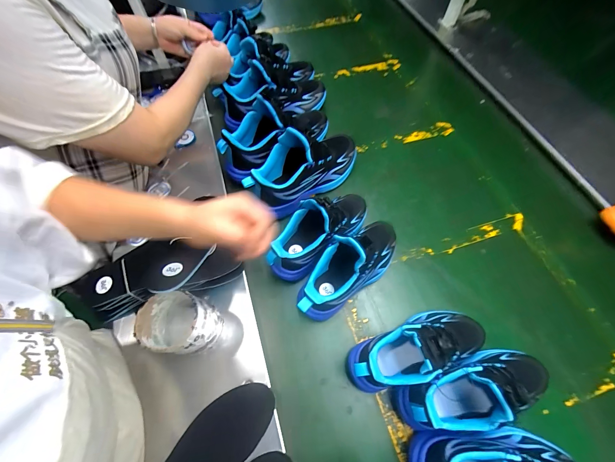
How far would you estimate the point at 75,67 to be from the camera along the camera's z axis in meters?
0.301

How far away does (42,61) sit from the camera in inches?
10.71

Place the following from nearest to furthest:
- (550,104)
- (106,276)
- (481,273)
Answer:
(106,276)
(481,273)
(550,104)

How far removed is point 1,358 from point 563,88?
45.94 inches

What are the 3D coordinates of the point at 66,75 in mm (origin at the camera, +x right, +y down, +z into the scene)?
(-265, -170, 291)

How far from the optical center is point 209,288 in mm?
465

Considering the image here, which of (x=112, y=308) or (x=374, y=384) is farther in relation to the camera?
(x=112, y=308)

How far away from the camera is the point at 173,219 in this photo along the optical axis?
279 millimetres

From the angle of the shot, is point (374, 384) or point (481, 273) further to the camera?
point (481, 273)

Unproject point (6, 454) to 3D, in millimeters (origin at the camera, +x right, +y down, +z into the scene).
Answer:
(-182, 135, 160)

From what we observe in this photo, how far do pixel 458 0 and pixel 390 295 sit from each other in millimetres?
1035

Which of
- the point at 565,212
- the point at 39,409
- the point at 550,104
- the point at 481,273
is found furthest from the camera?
the point at 550,104

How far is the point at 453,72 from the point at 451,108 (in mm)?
163

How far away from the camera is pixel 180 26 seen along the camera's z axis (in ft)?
1.928

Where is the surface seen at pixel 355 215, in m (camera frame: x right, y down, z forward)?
(0.097, -0.031, 0.533)

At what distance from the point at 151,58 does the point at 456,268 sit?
93.1 cm

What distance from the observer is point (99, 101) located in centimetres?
32.3

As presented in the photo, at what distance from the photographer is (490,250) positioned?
55.5 cm

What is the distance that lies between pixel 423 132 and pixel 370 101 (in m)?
0.282

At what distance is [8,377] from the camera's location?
0.585 feet

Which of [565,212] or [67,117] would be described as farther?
[565,212]

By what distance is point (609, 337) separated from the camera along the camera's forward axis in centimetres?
48.9

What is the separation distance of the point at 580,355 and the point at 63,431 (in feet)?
2.383
